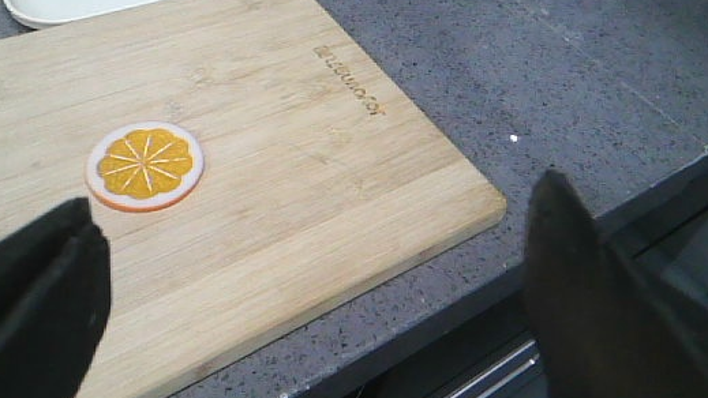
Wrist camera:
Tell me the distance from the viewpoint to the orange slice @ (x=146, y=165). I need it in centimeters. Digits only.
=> 34
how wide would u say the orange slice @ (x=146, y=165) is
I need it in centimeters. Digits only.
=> 6
